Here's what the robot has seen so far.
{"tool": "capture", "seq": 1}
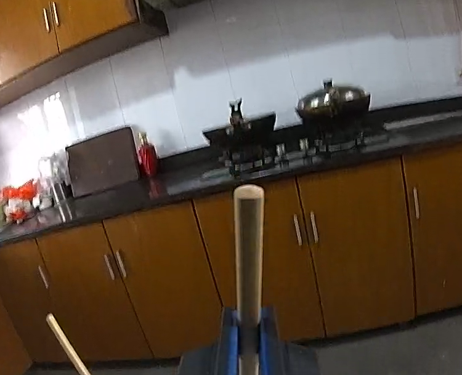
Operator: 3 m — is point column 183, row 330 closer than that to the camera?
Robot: yep
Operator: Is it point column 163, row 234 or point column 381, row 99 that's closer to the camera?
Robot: point column 163, row 234
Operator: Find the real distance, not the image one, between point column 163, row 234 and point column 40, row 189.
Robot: around 1.1 m
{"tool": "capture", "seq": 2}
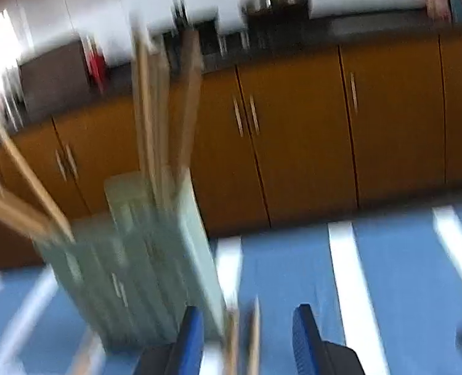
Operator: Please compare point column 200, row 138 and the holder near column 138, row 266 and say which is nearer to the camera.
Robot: the holder near column 138, row 266
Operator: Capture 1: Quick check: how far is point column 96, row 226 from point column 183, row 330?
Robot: around 0.6 m
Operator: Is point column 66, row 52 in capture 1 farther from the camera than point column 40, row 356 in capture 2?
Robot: yep
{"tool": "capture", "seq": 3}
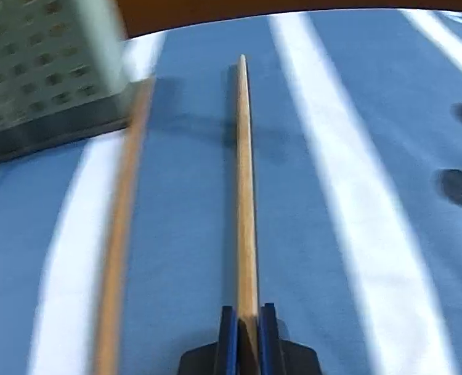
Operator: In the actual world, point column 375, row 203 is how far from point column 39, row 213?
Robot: around 0.2 m
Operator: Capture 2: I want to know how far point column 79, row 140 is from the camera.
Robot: around 1.5 m
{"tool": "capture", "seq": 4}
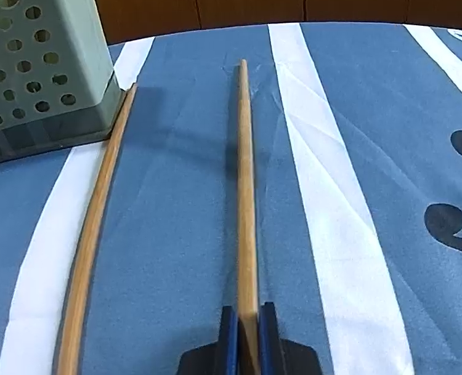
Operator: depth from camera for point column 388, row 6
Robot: around 1.2 m
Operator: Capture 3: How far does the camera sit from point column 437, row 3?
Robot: around 1.3 m
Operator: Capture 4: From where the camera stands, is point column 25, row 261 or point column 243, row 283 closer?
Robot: point column 243, row 283
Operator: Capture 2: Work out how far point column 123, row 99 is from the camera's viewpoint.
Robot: around 1.4 m
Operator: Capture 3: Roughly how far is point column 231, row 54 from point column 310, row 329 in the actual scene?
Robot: around 0.2 m
